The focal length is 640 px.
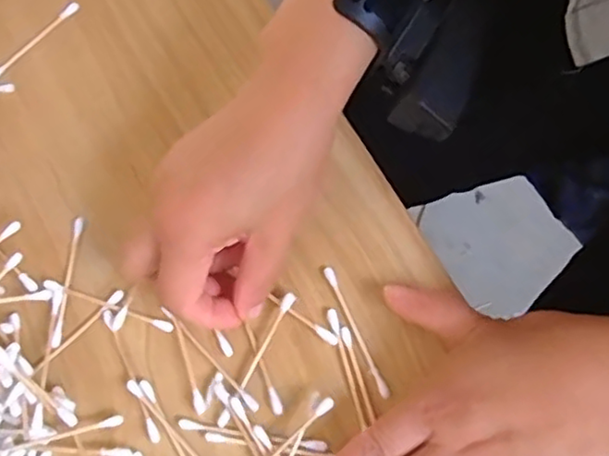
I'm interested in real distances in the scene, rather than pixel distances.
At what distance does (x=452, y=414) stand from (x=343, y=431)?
5.6 centimetres

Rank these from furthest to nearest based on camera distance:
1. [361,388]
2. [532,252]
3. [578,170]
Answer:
[532,252], [578,170], [361,388]

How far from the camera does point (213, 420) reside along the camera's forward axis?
1.016 feet

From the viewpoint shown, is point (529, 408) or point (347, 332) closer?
point (529, 408)

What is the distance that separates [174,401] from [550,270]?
0.65 m

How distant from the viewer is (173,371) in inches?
12.58

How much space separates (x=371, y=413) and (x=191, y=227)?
0.401 ft

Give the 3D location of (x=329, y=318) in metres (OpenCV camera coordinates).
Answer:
(0.013, 0.046, 0.324)

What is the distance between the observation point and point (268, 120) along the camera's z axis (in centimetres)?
27.3

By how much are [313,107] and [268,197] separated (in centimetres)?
4.3

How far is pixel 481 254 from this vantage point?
881 mm

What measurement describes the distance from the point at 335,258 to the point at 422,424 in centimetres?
9.6

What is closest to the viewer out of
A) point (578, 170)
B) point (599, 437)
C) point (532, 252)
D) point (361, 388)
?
point (599, 437)

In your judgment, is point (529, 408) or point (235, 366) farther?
point (235, 366)

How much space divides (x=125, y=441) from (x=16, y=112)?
0.20 m

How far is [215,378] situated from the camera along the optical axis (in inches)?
12.43

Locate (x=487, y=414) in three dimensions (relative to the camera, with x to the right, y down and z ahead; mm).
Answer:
(77, 79, 268)

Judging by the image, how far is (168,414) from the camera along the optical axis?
1.028 ft

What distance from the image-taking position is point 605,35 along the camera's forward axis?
33.8 cm

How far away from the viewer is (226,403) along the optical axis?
308 mm

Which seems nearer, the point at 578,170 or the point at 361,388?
the point at 361,388

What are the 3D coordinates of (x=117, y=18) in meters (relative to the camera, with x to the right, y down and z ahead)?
(-0.116, -0.130, 0.400)

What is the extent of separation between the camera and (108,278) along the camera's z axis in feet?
1.11
